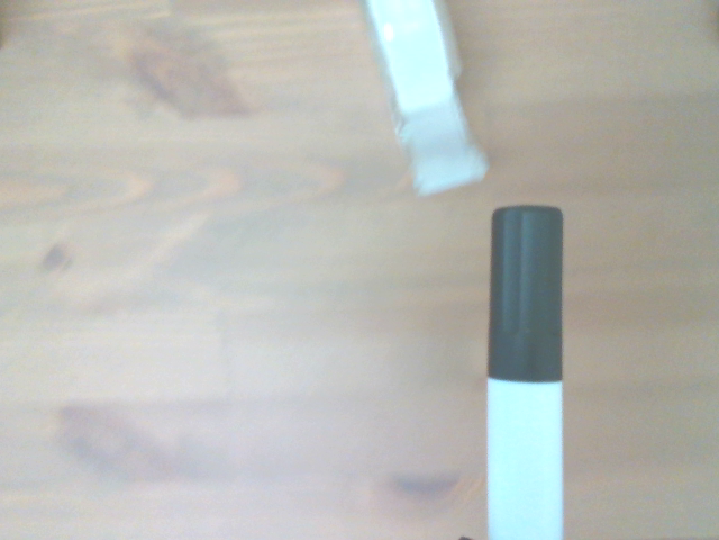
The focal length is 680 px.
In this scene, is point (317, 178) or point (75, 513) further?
point (75, 513)

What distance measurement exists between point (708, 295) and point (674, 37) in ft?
0.35

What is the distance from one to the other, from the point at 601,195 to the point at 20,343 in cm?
26.7

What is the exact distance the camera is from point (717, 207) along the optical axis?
28.4 cm

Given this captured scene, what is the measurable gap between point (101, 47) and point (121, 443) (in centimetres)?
17.8

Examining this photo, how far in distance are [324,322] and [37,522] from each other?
0.569 ft

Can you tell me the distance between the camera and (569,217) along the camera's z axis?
289 millimetres

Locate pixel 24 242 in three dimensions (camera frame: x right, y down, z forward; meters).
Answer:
(-0.151, -0.013, 0.309)

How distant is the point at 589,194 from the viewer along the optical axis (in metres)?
0.29

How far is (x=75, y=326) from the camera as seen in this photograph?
1.027 feet

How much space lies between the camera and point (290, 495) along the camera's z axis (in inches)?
12.58

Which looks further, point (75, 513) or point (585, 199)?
point (75, 513)

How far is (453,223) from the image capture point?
0.960 feet

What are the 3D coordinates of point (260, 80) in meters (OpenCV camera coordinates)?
(-0.042, -0.081, 0.290)

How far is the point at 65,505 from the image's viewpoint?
1.078ft

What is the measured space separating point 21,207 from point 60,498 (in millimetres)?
139

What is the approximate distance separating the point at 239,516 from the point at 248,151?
17.0 centimetres

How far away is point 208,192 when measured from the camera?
0.30 metres

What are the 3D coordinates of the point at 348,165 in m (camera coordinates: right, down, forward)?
(-0.004, -0.046, 0.292)

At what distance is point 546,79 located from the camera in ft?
0.93
